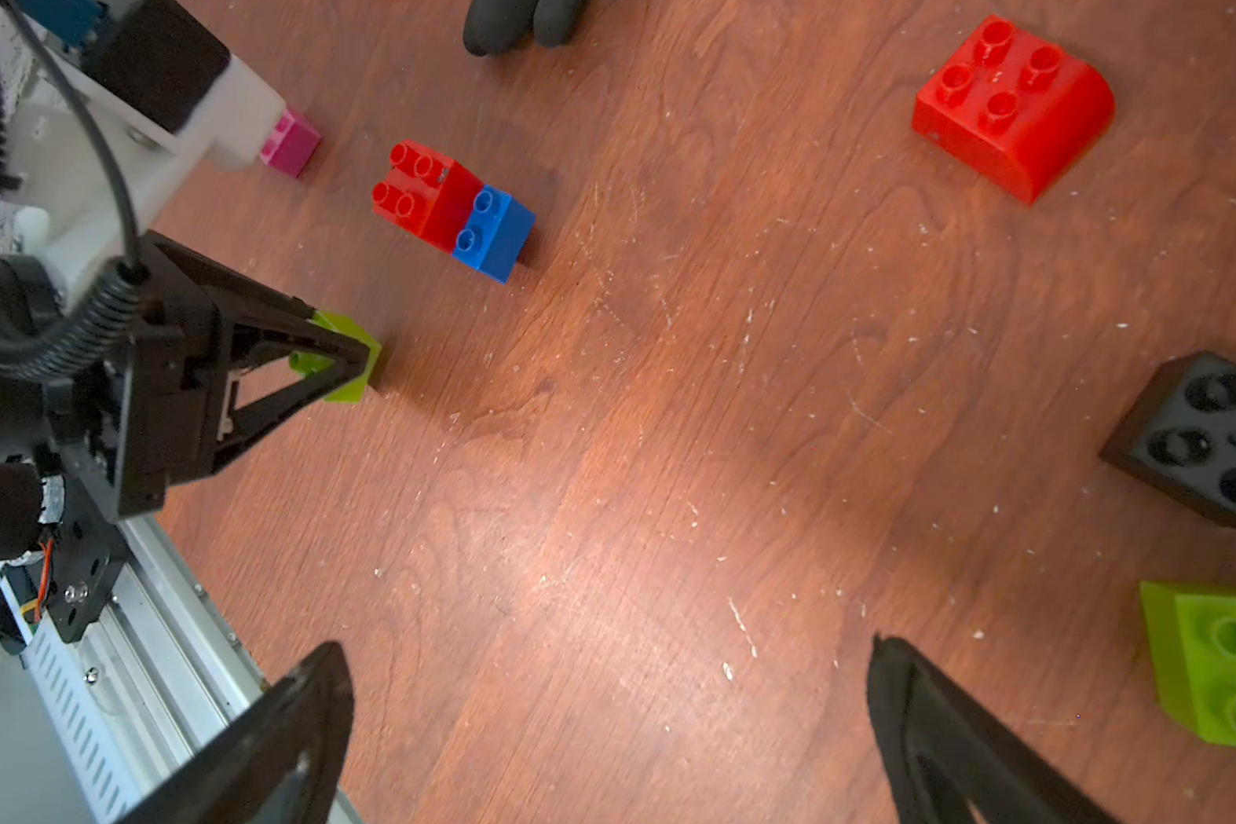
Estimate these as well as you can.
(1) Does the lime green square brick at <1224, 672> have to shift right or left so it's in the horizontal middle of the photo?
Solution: Left
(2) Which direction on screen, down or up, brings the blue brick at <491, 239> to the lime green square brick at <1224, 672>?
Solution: Down
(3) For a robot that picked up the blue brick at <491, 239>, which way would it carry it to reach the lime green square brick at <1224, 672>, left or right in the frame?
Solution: Right
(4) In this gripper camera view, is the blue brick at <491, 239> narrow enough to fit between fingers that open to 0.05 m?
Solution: Yep
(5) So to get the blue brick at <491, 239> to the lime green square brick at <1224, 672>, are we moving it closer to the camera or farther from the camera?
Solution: Closer
